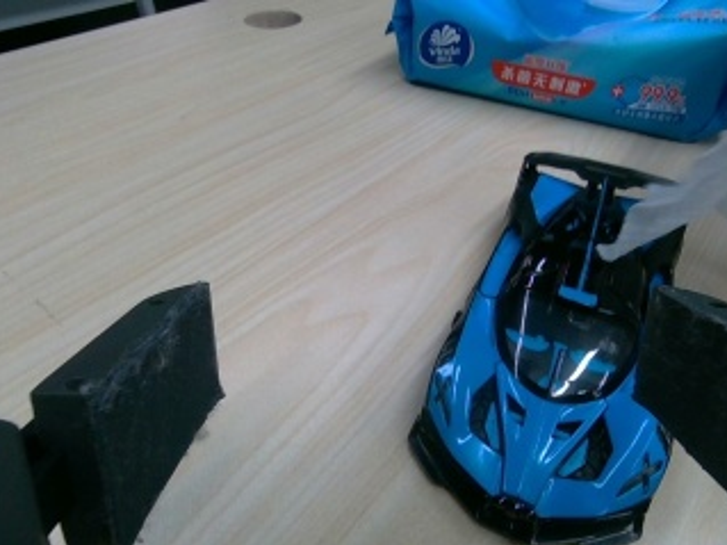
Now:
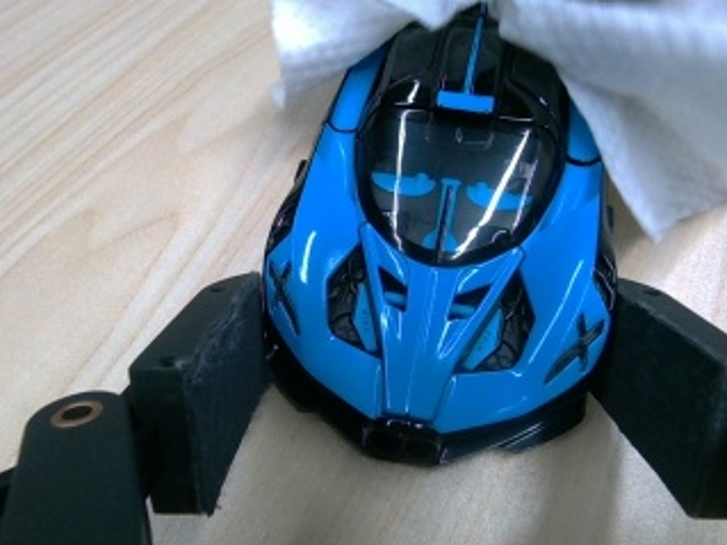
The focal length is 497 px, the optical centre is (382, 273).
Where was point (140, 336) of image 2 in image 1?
[339, 390]
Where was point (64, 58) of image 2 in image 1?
[292, 194]
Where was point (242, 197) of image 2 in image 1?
[412, 310]
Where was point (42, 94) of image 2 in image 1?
[276, 216]
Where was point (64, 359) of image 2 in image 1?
[288, 395]
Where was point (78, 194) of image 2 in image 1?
[300, 287]
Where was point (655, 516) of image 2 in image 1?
out of view
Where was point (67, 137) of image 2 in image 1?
[292, 248]
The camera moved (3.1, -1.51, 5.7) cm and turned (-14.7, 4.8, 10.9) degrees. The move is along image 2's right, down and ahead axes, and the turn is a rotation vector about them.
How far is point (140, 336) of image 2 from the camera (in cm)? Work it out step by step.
In image 1: (339, 390)
Lens distortion: small
Without the rotation = (339, 390) rotated by (14.7, -4.8, -10.9) degrees = (309, 271)
Shift in x = 309 − 140 = 169 px
Pixels from centre = 309 − 382 = -73 px
Depth = (focal length × move right − pixels from centre × move ahead) ÷ shift = (497 × 3.1 − (-73) × 5.7) ÷ 169 = (1540.7 − (-416.1)) ÷ 169 = 1956.8 ÷ 169 = 11.6 cm
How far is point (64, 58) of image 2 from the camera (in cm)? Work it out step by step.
In image 1: (292, 194)
Lens distortion: small
Without the rotation = (292, 194) rotated by (14.7, -4.8, -10.9) degrees = (212, 77)
Shift in x = 212 − 64 = 148 px
Pixels from centre = 212 − 382 = -170 px
Depth = (focal length × move right − pixels from centre × move ahead) ÷ shift = (497 × 3.1 − (-170) × 5.7) ÷ 148 = (1540.7 − (-969)) ÷ 148 = 2509.7 ÷ 148 = 17.0 cm
